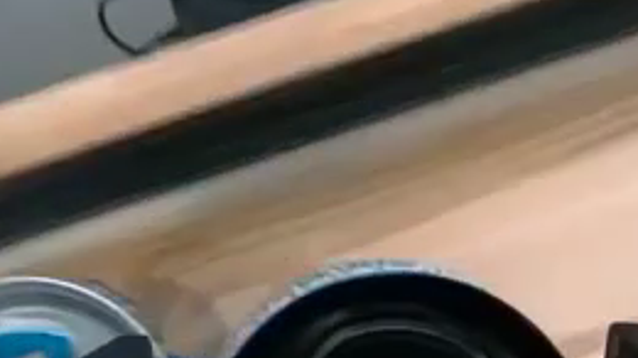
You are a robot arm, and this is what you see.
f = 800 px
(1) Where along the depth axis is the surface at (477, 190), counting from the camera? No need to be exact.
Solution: The distance from the camera to the surface at (477, 190) is 257 millimetres.
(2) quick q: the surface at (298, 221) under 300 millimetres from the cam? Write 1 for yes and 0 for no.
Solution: 1
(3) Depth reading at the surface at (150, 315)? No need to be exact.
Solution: Looking through the camera, the surface at (150, 315) is about 247 millimetres away.
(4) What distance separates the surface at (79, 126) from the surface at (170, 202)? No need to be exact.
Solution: The actual distance between the surface at (79, 126) and the surface at (170, 202) is close to 37 millimetres.
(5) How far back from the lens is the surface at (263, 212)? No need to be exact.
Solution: The surface at (263, 212) appears at a camera distance of 253 millimetres.
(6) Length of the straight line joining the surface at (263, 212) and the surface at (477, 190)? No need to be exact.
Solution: Going straight from the surface at (263, 212) to the surface at (477, 190) covers 69 millimetres.
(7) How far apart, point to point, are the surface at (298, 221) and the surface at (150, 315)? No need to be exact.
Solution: Measured point to point, the surface at (298, 221) and the surface at (150, 315) are 55 millimetres apart.
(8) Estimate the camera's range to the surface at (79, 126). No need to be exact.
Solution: Looking through the camera, the surface at (79, 126) is about 238 millimetres away.
